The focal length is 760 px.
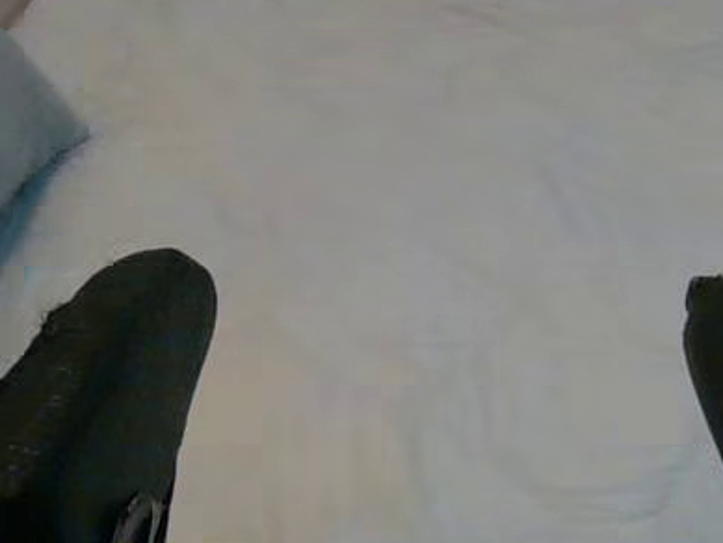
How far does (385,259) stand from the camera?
1.398ft

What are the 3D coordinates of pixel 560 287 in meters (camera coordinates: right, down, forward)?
(0.104, 0.008, 0.398)

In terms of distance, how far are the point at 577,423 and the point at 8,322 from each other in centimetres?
29.3

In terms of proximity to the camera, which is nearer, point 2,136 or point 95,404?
point 95,404

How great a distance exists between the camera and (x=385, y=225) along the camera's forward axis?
45.1 cm

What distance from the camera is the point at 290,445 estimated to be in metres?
0.32

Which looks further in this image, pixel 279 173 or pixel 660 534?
pixel 279 173

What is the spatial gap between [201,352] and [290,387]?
244mm

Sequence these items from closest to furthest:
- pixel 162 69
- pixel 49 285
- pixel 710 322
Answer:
pixel 710 322
pixel 49 285
pixel 162 69

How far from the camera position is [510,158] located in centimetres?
49.7

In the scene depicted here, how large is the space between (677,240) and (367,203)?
0.18 metres

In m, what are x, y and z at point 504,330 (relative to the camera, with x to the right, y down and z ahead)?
(0.070, 0.029, 0.372)

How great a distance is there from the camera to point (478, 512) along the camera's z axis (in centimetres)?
28.0

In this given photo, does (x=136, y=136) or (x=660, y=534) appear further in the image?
(x=136, y=136)

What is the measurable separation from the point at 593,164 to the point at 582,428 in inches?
9.09

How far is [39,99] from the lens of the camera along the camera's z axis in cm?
49.4

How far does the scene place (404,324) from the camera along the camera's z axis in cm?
37.6

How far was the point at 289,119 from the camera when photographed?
56.0 cm

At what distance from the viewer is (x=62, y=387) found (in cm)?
6.8

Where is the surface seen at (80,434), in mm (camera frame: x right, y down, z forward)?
(-23, 14, 65)

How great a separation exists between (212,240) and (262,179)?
0.07 m

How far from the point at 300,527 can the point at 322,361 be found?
0.288 ft

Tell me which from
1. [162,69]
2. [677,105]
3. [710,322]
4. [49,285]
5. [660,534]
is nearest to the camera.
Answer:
[710,322]
